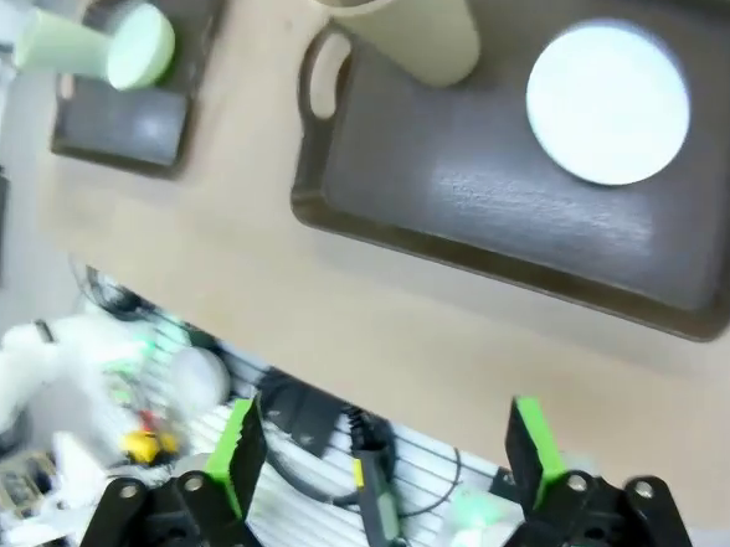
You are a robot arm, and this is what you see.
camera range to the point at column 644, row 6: 11.0 inches.
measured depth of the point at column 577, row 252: 12.8 inches.
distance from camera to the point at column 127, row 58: 18.9 inches.
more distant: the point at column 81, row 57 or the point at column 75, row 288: The point at column 75, row 288.
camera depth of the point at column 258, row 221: 18.3 inches.
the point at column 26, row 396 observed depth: 23.6 inches.
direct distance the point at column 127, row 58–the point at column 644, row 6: 22.8 inches.
